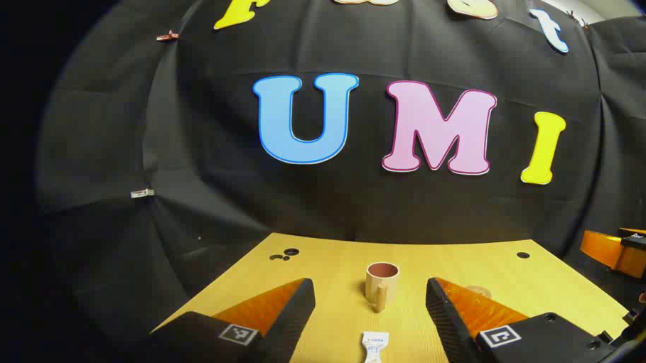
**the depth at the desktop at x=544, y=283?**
0.34 meters

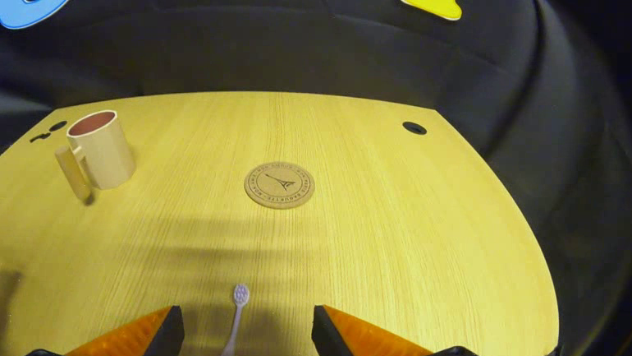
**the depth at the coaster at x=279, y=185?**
0.33 meters

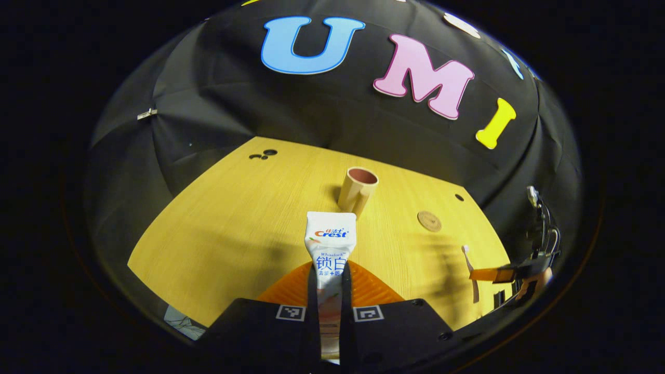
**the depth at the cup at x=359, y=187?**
0.35 meters

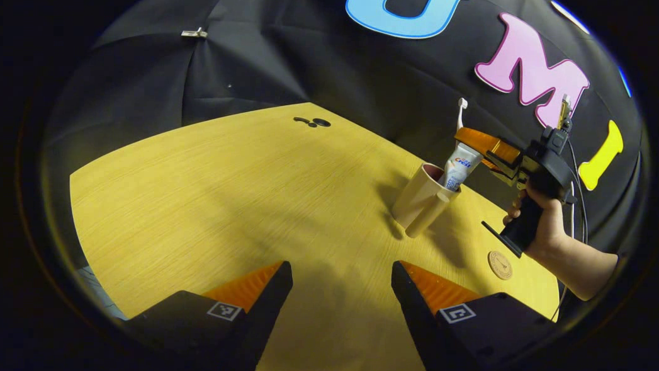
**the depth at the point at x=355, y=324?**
0.16 meters

